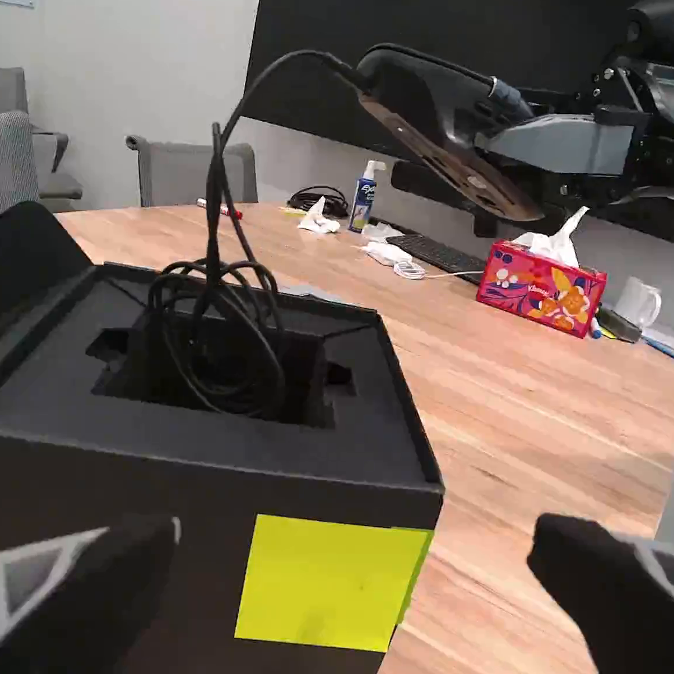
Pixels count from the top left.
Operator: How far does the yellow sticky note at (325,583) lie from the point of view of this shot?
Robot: About 25.8cm.
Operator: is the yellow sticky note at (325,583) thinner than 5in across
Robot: yep
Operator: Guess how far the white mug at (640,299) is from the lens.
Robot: Estimated at 123.7cm.
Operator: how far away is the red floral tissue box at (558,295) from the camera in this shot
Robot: Somewhere near 108.2cm.
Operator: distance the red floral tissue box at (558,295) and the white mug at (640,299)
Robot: Roughly 29.2cm.
